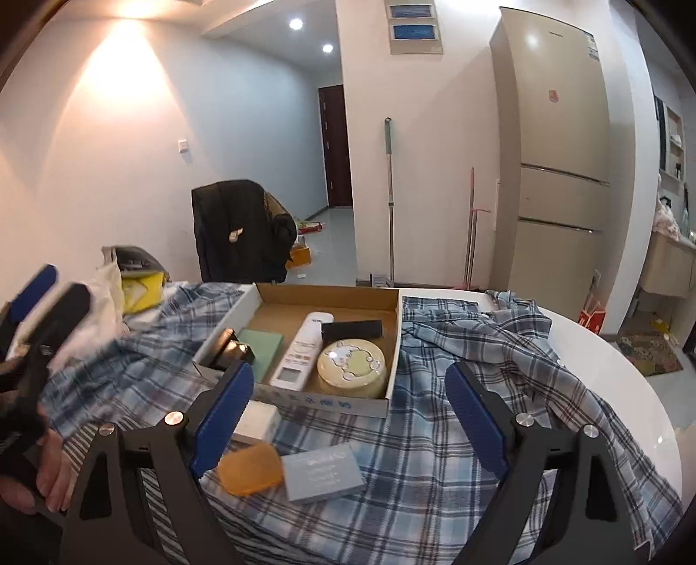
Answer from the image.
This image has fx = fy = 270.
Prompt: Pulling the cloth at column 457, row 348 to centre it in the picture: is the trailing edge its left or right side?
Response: Right

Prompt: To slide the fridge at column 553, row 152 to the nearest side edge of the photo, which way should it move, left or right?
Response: Right

